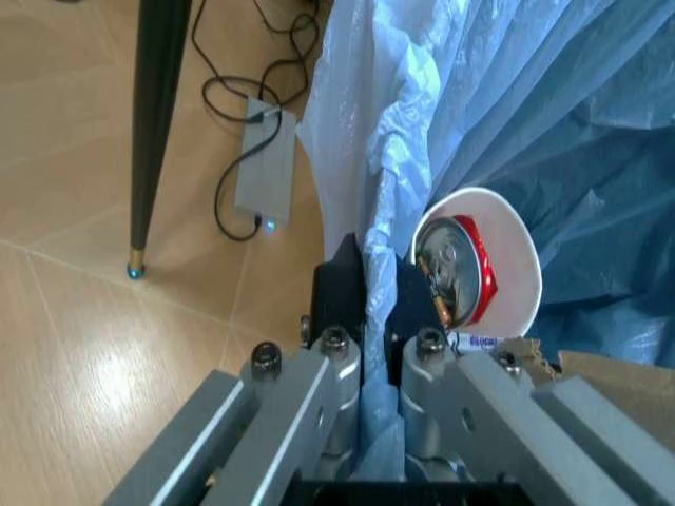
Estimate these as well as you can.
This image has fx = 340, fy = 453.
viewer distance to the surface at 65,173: 68.8 cm
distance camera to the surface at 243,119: 88.9 cm
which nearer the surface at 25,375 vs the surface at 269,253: The surface at 25,375
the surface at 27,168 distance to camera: 66.4 cm
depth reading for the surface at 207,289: 73.5 cm
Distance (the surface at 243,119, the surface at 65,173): 39.5 cm
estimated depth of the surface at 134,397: 62.9 cm
